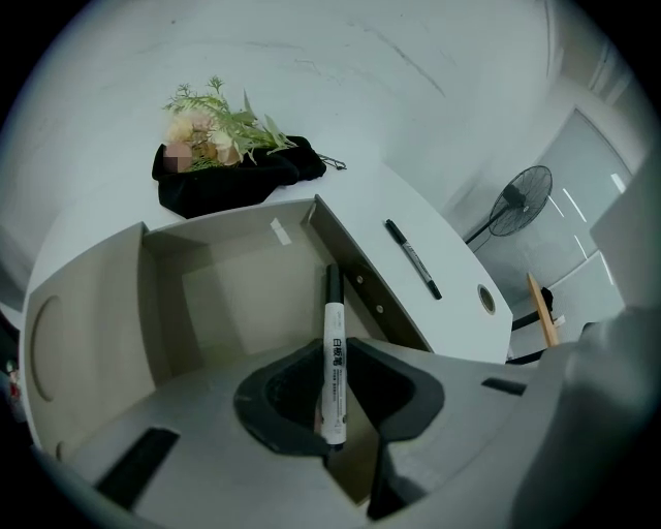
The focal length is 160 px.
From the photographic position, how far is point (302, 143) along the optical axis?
11.08 inches

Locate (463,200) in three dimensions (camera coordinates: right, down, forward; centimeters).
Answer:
(148.4, -69.9, 138.0)

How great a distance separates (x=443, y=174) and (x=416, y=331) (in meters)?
1.029

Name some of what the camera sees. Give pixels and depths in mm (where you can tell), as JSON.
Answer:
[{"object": "white tabletop", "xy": [372, 201], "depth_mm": 278}, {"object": "open cardboard box", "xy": [243, 301], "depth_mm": 120}, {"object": "black pen", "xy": [413, 259], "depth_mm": 215}, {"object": "round cable grommet", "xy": [485, 299]}, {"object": "white marker", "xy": [331, 325], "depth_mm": 112}]

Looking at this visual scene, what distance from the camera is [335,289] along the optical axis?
12.9 centimetres

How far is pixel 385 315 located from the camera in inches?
5.19

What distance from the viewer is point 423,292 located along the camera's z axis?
19.0 centimetres

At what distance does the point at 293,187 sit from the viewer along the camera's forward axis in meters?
0.227

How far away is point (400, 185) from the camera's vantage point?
0.389m

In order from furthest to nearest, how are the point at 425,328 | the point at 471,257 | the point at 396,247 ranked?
the point at 471,257, the point at 396,247, the point at 425,328

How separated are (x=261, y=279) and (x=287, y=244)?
4.8 cm

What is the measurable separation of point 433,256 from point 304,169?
264mm

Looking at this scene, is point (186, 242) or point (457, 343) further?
point (457, 343)

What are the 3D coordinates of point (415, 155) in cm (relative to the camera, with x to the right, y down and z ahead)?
(33.7, -43.1, 50.7)

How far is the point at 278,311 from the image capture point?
12.5cm

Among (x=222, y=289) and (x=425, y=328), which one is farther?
(x=425, y=328)

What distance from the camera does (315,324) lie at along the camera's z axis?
12.8 cm

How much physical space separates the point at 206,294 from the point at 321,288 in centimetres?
10.4
